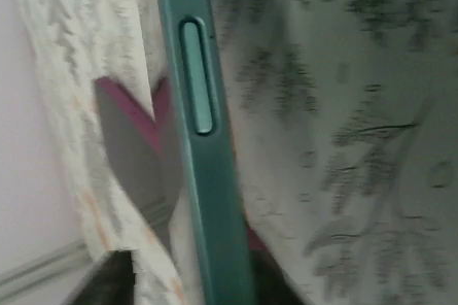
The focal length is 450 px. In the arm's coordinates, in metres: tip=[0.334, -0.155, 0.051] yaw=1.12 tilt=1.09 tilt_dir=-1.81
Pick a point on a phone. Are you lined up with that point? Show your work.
Phone: pixel (198, 156)
Where the gripper would land if lowered vertically: (336, 200)
Offset right in the picture: about 0.007 m (measured parallel to the ground, though from here the point appears left of the landing spot)
Offset up in the picture: about 0.039 m
Picture right, in the arm's axes = (cos(yaw), sin(yaw)) = (cos(1.12), sin(1.12)) = (0.436, 0.900)
Picture up, in the arm's axes = (-sin(yaw), cos(yaw)) = (-0.900, 0.436)
Move = offset right * picture right + offset up * picture up = 0.007 * (0.436, 0.900) + 0.039 * (-0.900, 0.436) = (-0.032, 0.023) m
New position = tip + move = (0.334, -0.155) + (-0.032, 0.023) = (0.302, -0.132) m
Distance to move = sqrt((-0.032)^2 + 0.023^2) = 0.039 m
Lined up (within 0.02 m)? 0.039 >= 0.02, so no
